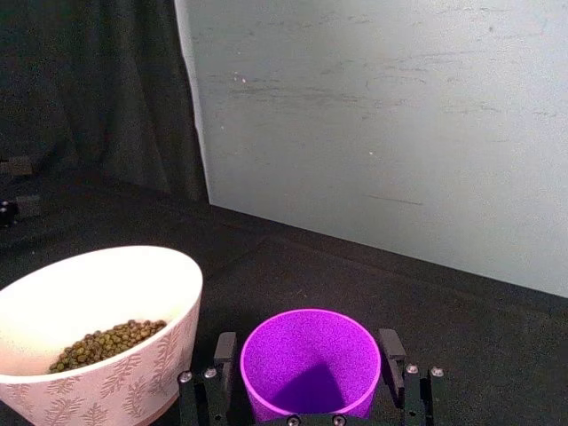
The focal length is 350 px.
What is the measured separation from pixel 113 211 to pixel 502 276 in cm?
68.2

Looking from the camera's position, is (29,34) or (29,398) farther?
(29,34)

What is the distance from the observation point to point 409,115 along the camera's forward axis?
62.3 centimetres

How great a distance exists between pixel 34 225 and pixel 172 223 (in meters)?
0.210

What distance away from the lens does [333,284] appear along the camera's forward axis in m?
0.356

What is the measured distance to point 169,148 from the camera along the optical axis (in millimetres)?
898

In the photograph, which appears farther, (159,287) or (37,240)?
(37,240)

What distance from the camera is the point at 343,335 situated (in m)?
0.162

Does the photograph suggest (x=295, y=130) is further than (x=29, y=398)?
Yes

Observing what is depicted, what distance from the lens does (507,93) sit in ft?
1.740

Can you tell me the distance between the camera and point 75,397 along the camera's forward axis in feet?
0.545

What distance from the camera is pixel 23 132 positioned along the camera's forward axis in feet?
2.337

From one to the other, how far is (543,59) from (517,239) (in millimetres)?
282

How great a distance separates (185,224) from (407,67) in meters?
0.456

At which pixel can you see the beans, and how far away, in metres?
(111, 343), 0.259 metres

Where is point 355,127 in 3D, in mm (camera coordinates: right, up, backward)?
(142, 171, -690)

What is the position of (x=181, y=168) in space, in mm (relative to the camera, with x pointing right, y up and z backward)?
(-269, 120, -921)

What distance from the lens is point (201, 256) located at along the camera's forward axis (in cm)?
41.9
